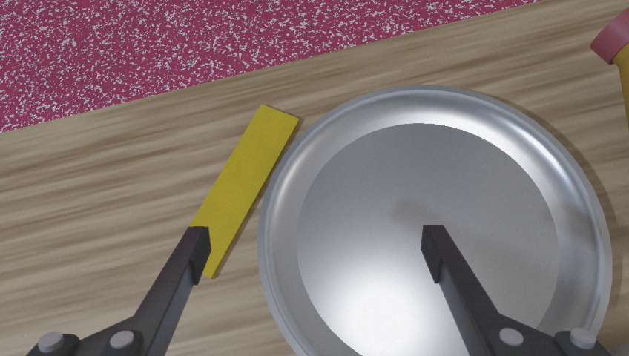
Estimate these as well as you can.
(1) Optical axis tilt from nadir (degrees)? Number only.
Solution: 22
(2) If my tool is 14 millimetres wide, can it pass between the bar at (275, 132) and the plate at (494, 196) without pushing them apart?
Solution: no
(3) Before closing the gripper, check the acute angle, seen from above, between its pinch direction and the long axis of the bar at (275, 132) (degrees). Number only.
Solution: 63
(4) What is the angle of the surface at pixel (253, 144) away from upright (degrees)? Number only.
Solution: 90
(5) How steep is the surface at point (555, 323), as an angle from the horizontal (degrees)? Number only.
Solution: 20
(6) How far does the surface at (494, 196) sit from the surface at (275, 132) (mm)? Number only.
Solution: 128
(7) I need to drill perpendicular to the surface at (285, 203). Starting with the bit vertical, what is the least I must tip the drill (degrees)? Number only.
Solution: 25
